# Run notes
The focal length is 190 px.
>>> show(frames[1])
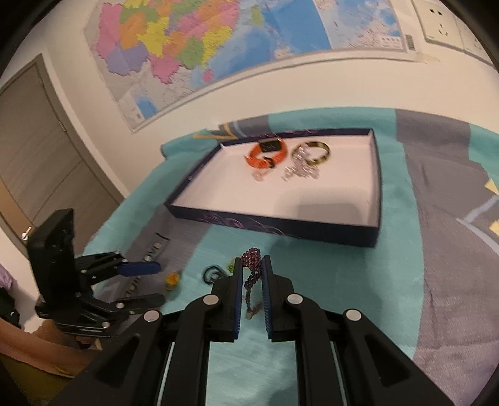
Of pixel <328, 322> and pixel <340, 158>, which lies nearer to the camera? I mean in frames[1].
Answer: pixel <328, 322>
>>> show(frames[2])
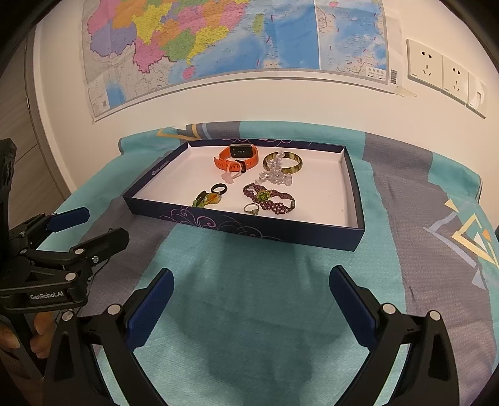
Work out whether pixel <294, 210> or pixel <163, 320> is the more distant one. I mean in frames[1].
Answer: pixel <294, 210>
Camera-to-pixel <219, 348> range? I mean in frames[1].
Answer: roughly 13.9 cm
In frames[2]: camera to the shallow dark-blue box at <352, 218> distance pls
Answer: roughly 18.5 cm
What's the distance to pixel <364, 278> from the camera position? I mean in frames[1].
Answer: roughly 13.5 cm
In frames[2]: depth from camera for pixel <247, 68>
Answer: roughly 29.3 cm
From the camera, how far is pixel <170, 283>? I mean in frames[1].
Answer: roughly 20.3 cm
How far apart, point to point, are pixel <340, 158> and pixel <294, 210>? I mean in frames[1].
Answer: roughly 11.5 cm
